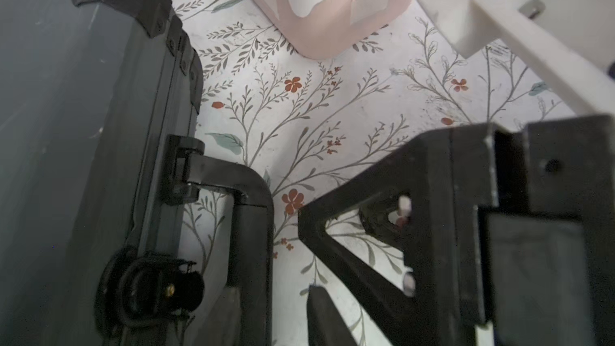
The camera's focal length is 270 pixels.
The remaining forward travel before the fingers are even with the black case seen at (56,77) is 5.0 cm.
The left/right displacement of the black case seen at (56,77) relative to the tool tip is 9.2 cm to the left.
